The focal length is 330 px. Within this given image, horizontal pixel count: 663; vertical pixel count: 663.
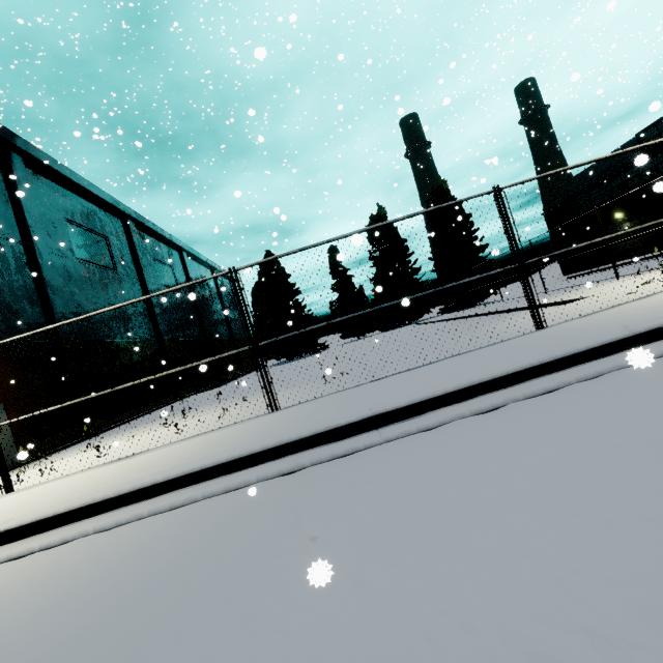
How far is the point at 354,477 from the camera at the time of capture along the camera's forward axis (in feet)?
10.5

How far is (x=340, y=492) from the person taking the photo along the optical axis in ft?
9.75

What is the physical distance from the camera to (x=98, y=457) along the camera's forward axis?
25.2 ft

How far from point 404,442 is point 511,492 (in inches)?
58.1

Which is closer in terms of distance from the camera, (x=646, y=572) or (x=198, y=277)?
(x=646, y=572)

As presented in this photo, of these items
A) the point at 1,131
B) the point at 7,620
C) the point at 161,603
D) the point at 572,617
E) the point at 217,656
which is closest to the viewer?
the point at 572,617

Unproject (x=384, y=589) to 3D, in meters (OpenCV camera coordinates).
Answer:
(0.28, 1.36, 1.75)

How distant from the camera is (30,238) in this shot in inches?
648

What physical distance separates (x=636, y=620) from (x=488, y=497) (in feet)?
3.28

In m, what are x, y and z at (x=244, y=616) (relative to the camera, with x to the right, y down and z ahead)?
(-0.48, 1.60, 1.86)

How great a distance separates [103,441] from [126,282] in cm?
1585

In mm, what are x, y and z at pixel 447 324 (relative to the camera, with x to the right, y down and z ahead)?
(6435, -375, 18469)

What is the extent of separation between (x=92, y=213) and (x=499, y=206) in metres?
26.4

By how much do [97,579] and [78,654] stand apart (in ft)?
2.92

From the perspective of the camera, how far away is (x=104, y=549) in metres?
3.29

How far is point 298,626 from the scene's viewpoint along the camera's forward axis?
1.68 m

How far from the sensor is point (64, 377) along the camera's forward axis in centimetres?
1636

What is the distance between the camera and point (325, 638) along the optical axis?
1565 mm

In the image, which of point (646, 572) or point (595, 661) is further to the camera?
point (646, 572)

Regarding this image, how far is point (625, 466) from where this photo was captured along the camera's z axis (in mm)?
2131

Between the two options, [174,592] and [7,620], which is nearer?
[174,592]

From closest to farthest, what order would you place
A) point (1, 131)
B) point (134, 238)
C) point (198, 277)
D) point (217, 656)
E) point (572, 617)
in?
1. point (572, 617)
2. point (217, 656)
3. point (1, 131)
4. point (134, 238)
5. point (198, 277)

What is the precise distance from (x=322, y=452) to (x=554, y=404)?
2.56m
